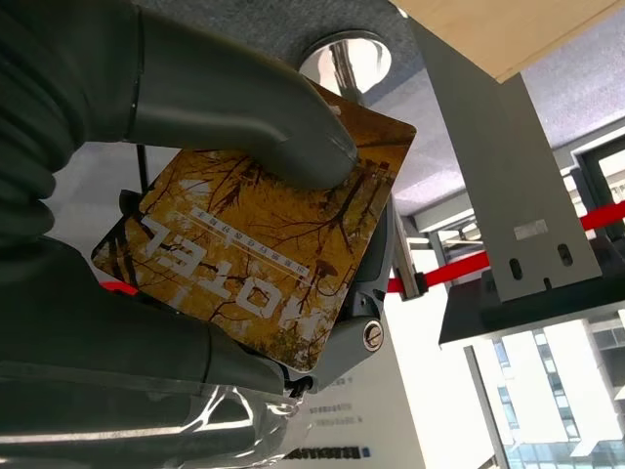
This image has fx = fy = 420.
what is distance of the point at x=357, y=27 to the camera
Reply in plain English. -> The distance between the lens and the point at x=357, y=27 is 4.5 feet.
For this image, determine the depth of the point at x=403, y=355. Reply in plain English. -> The distance between the lens and the point at x=403, y=355 is 9.4 feet.
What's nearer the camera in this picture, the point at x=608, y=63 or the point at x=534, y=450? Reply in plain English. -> In the depth comparison of the point at x=608, y=63 and the point at x=534, y=450, the closer one is the point at x=608, y=63.
